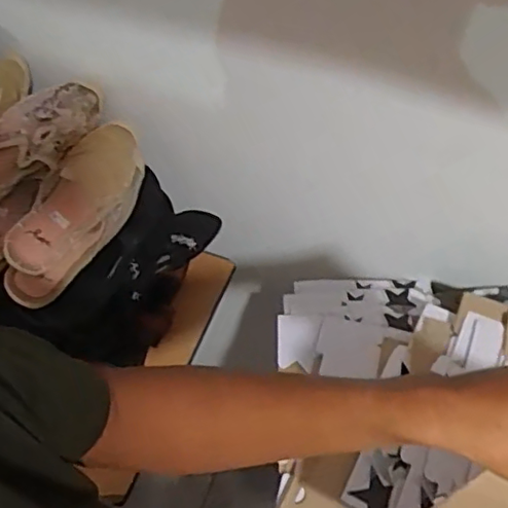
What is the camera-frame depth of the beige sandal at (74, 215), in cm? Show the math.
Edges: (134, 137), (12, 299)
Physical size across the line of sight: about 25.1 cm
Size in the image = sqrt((134 - 12)^2 + (299 - 137)^2) = 203 px
Focal length: about 620 px
Distance = focal length * physical size / size in the image = 620 * 25.1 / 203 = 76.7 cm
